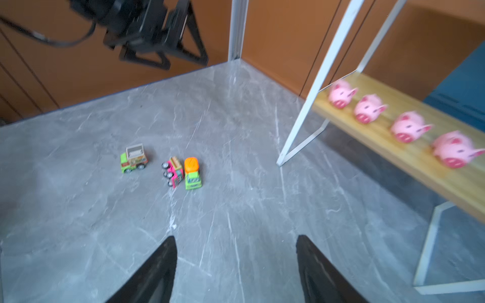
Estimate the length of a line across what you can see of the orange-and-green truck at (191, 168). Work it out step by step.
True size ≈ 5.6 cm
Opposite edges: (190, 157), (194, 188)
Size in the image = √((194 − 190)² + (188 − 157)²) = 31 px
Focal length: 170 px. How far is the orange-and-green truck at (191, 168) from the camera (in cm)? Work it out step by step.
Distance from the camera = focal length × true size / size in the image = 170 × 5.6 / 31 = 30.7 cm
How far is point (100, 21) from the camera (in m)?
0.189
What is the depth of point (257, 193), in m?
0.338
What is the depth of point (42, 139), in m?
0.356
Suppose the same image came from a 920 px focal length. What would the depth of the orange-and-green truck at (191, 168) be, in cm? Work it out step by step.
Distance from the camera = focal length × true size / size in the image = 920 × 5.6 / 31 = 166.2 cm
